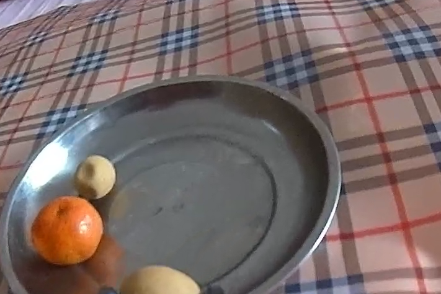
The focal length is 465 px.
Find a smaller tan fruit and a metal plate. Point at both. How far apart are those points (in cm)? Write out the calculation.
Smaller tan fruit: pixel (95, 176), depth ≈ 30.1 cm
Metal plate: pixel (290, 152), depth ≈ 28.4 cm
Gap across the image ≈ 12.5 cm
Depth gap = 30.1 − 28.4 = 1.7 cm
Distance = √(gap across the image² + depth gap²) = √(12.5² + 1.7²) = 12.6 cm
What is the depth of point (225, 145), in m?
0.320
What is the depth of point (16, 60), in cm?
53.0
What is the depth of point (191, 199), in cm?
29.3
